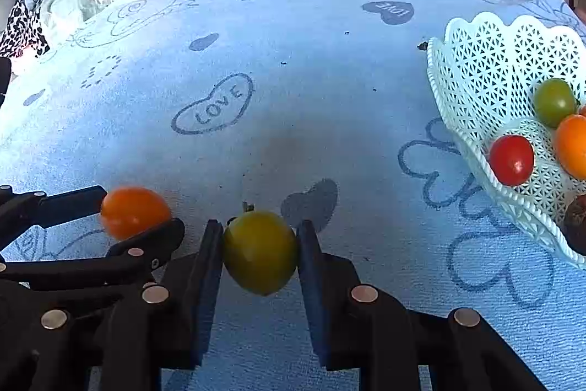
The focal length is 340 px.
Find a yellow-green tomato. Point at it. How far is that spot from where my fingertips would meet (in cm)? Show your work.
Where the fingertips would meet: pixel (259, 240), depth ≈ 12.9 cm
Yellow-green tomato: pixel (259, 252), depth ≈ 10.9 cm
Ahead = object depth - fingertip depth = 10.9 - 12.9 = -2.0 cm
Right of the fingertips ≈ 0.0 cm
Down from the fingertips ≈ -0.1 cm
Straight-line distance = sqrt(ahead^2 + right^2 + down^2) = sqrt((-2.0)^2 + 0.0^2 + (-0.1)^2) = 2.0 cm
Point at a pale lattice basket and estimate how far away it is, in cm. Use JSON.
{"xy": [481, 44], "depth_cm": 19.5}
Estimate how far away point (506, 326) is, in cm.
10.6
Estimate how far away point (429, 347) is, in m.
0.06
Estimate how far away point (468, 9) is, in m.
0.32
